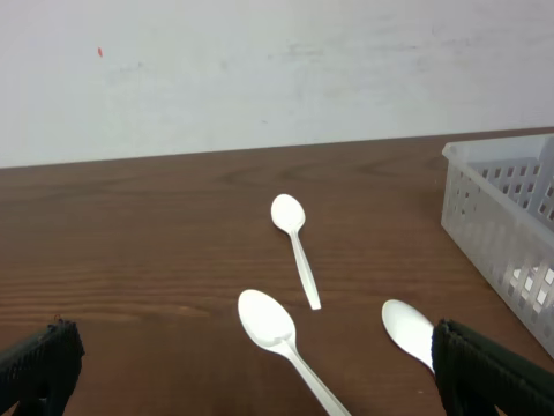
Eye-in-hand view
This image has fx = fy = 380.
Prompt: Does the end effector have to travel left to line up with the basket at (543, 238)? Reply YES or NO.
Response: NO.

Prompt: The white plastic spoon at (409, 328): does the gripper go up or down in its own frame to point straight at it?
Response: You'd move down.

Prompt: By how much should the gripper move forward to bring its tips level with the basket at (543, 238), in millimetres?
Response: The basket at (543, 238) is 142 mm ahead.

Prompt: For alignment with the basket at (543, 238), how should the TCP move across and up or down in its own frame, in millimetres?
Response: Move 194 mm to the right and 54 mm down.

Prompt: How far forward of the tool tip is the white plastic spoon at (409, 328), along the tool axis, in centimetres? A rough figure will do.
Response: Looks like 15 cm.

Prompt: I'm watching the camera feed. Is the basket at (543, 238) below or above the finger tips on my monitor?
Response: The basket at (543, 238) appears above the finger tips in the shot.

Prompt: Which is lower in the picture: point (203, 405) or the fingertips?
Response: Point (203, 405) is lower in the picture.

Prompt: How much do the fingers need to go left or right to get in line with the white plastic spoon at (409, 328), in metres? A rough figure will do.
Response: About 0.12 m to the right.

